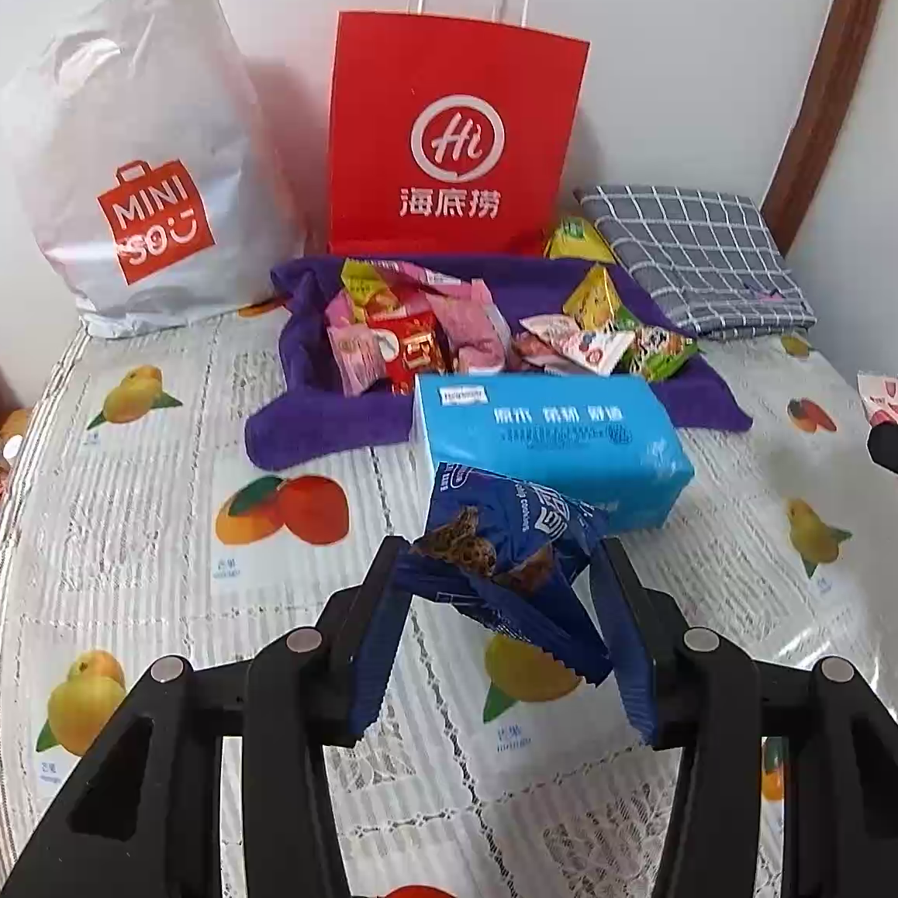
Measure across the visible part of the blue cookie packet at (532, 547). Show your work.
Real size ≈ 4.0 cm
Edge pixels: (497, 630), (556, 492)
Size in pixels = √((556 − 497)² + (630 − 492)²) = 150 px
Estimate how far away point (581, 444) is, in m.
0.255
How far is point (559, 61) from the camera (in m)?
0.334
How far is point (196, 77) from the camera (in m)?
0.215
